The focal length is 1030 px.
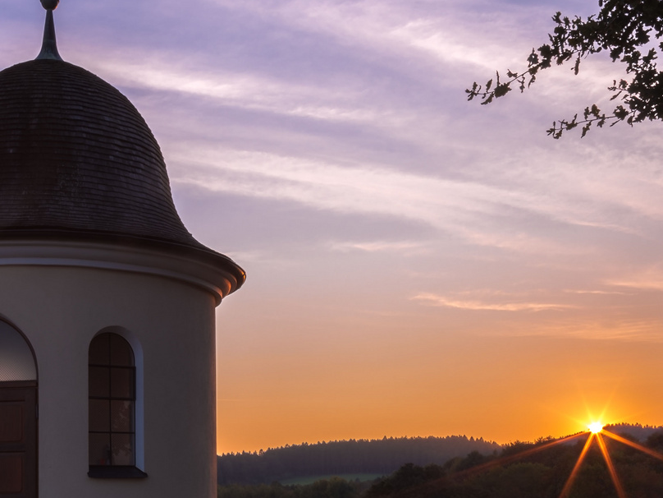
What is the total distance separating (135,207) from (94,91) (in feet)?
6.34

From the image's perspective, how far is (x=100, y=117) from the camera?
13263mm

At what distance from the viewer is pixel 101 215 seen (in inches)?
477

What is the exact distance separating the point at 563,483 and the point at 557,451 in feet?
19.2

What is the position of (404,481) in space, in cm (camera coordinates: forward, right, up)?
(4757, 333, -1067)

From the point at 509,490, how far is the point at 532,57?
1618 inches

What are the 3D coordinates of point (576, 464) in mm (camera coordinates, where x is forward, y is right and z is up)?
(45863, 10590, -9390)

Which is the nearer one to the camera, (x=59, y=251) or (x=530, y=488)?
(x=59, y=251)

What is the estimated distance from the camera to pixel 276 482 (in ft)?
225

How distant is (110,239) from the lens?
38.3 ft

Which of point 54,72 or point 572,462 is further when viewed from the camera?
point 572,462

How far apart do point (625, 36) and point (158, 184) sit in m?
8.04

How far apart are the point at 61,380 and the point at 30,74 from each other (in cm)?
436

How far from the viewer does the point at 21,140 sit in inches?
499

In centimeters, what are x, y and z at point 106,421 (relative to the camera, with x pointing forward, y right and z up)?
(1205, -268, -205)

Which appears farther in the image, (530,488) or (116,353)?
(530,488)

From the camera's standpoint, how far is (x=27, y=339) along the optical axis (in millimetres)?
11599

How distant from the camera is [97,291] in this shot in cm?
1182

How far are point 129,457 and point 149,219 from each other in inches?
114

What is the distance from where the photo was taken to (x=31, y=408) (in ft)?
38.0

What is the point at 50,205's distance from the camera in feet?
39.1
